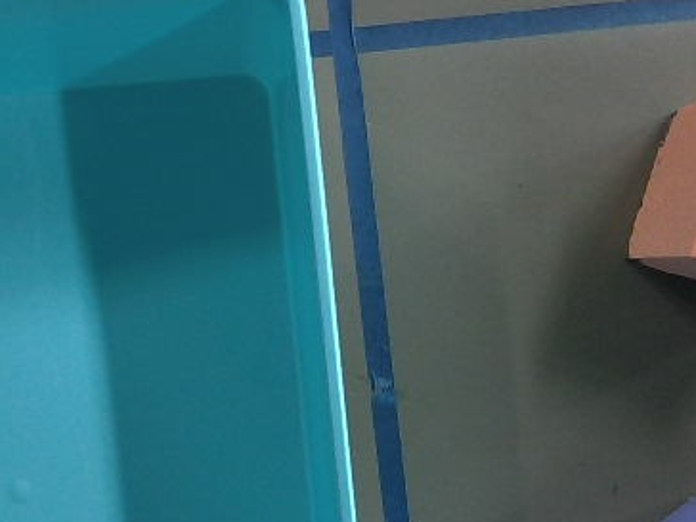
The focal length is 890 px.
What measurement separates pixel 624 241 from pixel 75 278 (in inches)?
8.51

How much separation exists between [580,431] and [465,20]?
17.0 cm

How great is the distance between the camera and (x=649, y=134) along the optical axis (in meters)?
0.357

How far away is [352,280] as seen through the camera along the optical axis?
35.0cm

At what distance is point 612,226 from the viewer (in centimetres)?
35.7

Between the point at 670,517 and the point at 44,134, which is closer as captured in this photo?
the point at 44,134

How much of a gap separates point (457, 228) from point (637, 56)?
9.8 centimetres

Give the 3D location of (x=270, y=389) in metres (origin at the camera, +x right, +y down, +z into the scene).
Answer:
(-0.030, 0.050, 0.345)

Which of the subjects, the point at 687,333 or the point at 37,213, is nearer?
the point at 37,213

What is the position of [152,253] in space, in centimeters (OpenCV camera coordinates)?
(-7.6, -0.3, 34.1)

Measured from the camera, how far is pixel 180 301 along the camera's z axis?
1.123 feet

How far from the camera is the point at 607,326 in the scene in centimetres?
35.7

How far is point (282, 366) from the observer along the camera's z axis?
0.345m

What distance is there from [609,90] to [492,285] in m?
0.090

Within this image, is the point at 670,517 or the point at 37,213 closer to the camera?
the point at 37,213

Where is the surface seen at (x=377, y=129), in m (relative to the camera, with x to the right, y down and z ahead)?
(0.012, -0.051, 0.349)

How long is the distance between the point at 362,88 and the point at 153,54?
83mm

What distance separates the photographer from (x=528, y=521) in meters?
0.356

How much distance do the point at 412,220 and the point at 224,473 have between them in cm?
12.4

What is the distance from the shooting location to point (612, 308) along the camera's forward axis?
0.357 meters

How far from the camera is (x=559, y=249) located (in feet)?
1.166
